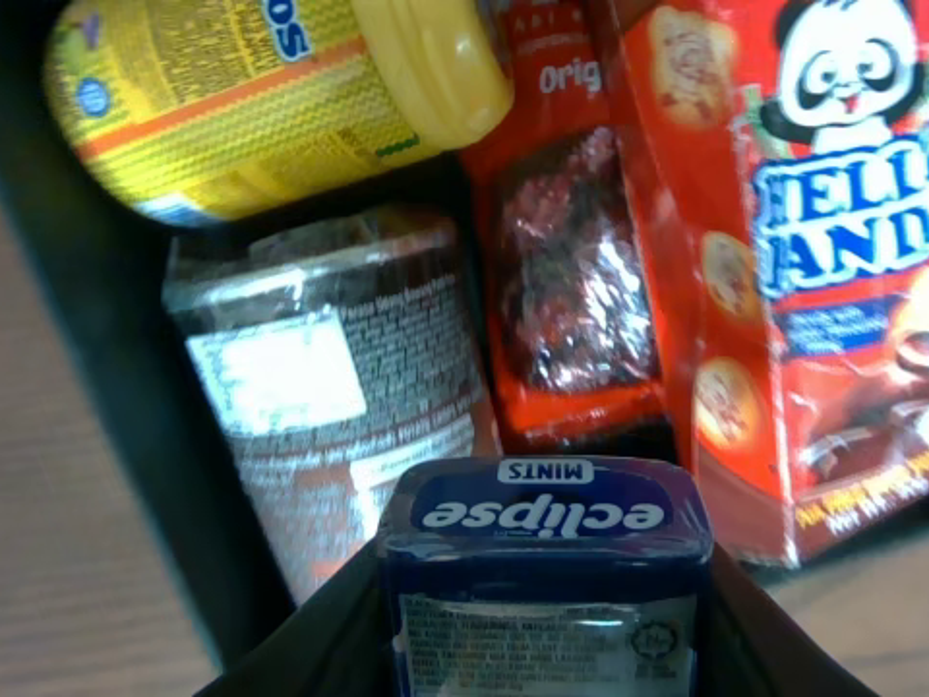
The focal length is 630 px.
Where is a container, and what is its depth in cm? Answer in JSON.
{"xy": [237, 105], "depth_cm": 12.7}
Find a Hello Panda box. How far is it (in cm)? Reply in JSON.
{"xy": [779, 95], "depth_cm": 11.7}
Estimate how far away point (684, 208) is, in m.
0.134
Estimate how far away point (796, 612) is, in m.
0.262
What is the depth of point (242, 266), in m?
0.133
